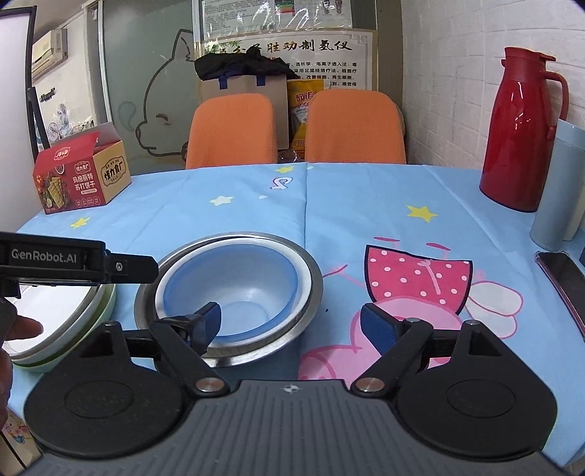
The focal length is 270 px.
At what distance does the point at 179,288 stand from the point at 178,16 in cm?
160.9

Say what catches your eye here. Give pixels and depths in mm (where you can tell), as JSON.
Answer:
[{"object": "steel bowl", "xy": [314, 278], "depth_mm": 194}, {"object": "white plate", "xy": [73, 311]}]

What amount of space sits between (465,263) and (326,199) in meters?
0.220

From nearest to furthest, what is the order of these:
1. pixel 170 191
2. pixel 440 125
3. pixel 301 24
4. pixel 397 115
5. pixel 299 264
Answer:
pixel 299 264 → pixel 170 191 → pixel 440 125 → pixel 397 115 → pixel 301 24

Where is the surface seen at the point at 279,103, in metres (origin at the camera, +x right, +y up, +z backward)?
(-0.055, 0.607, -1.120)

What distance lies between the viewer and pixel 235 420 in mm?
45

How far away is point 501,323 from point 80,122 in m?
2.255

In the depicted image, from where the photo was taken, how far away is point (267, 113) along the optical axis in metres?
0.878

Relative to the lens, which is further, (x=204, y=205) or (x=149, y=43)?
(x=149, y=43)

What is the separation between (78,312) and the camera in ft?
0.574

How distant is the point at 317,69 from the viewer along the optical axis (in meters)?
1.168

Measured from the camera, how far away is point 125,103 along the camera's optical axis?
1324 mm

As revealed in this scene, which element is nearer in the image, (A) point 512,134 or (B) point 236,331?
(B) point 236,331

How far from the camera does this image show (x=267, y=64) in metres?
1.032

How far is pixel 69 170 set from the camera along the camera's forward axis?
1.343ft

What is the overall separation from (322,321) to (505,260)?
0.785 ft

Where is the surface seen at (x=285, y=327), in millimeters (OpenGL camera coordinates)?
(-4, -52, -158)

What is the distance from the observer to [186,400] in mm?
51
